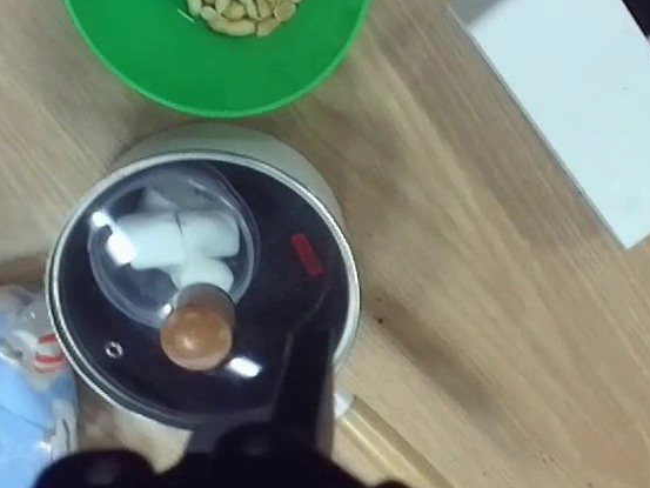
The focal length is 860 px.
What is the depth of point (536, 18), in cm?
46.7
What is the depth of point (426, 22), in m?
0.517
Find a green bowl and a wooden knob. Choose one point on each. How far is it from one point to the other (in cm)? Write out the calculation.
Green bowl: pixel (210, 74), depth ≈ 46.9 cm
Wooden knob: pixel (201, 321), depth ≈ 41.8 cm
Offset across the image ≈ 13.1 cm
Depth offset = 46.9 − 41.8 = 5.1 cm
Distance = √(offset across the image² + depth offset²) = √(13.1² + 5.1²) = 14.1 cm
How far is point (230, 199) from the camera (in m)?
0.463
